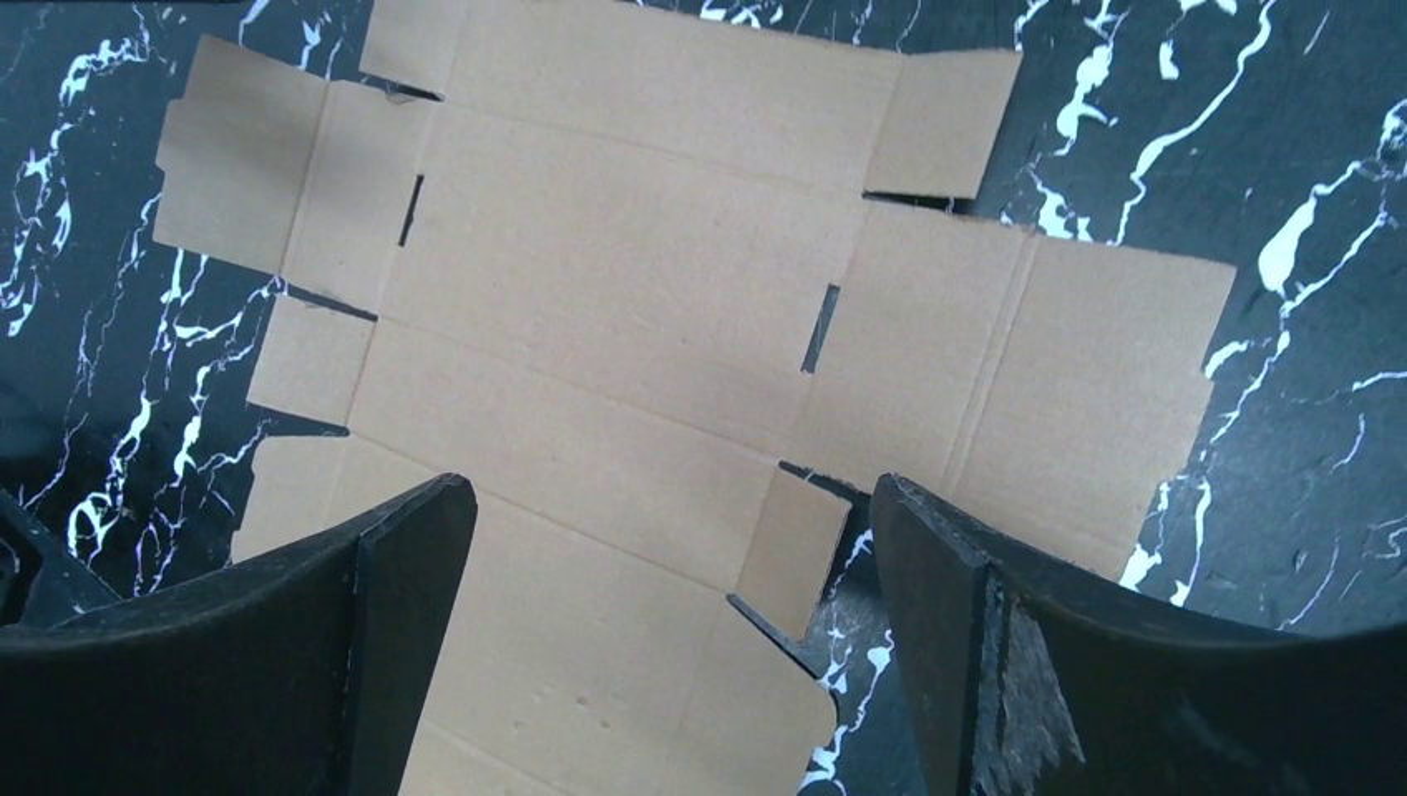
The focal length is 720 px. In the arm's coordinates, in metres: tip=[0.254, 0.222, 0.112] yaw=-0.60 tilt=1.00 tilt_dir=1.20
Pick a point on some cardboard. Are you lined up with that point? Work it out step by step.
Cardboard: pixel (593, 224)
Going straight down, the gripper lands at: (775, 481)
Gap right in the picture ~ -0.066 m
Gap up in the picture ~ 0.095 m
Picture right, in the arm's axes = (cos(yaw), sin(yaw)) = (cos(-0.60), sin(-0.60)) = (0.825, -0.565)
Picture up, in the arm's axes = (-sin(yaw), cos(yaw)) = (0.565, 0.825)
Move = gap right * picture right + gap up * picture up = -0.066 * (0.825, -0.565) + 0.095 * (0.565, 0.825) = (-0.001, 0.116) m
Goal = tip + move = (0.254, 0.222) + (-0.001, 0.116) = (0.253, 0.338) m
Length of the move = sqrt((-0.001)**2 + 0.116**2) = 0.116 m
Lined up (within 0.02 m)? 0.116 >= 0.02, so no
